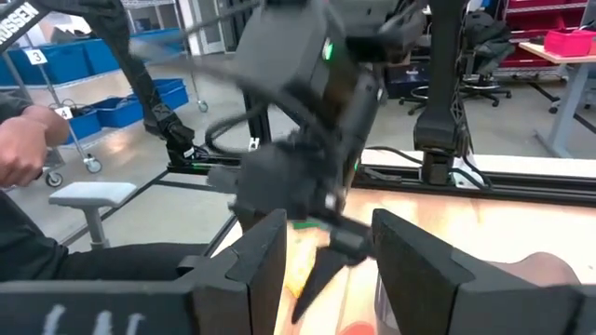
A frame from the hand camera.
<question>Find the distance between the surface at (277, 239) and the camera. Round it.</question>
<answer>The depth is 8 cm.</answer>
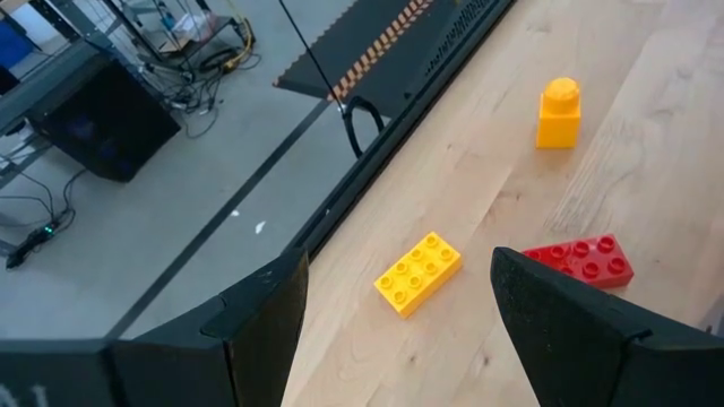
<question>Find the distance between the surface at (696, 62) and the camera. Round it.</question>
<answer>The depth is 33 cm.</answer>
